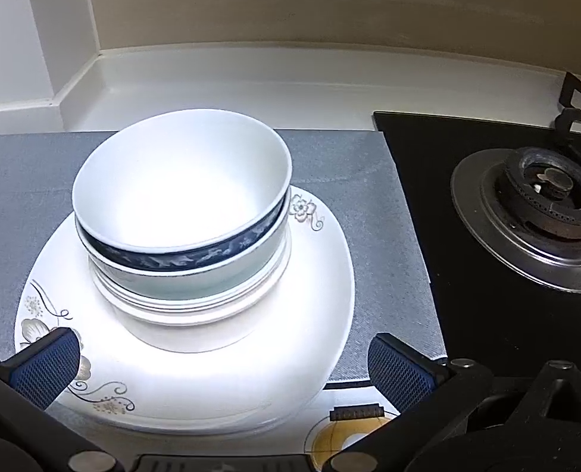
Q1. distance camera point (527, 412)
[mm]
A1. about 69 millimetres

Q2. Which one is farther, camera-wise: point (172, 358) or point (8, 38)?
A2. point (8, 38)

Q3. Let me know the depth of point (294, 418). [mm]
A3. about 250 millimetres

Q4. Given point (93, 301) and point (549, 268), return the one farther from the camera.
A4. point (549, 268)

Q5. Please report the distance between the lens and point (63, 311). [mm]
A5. about 258 millimetres

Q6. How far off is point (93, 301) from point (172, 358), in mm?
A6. about 70 millimetres

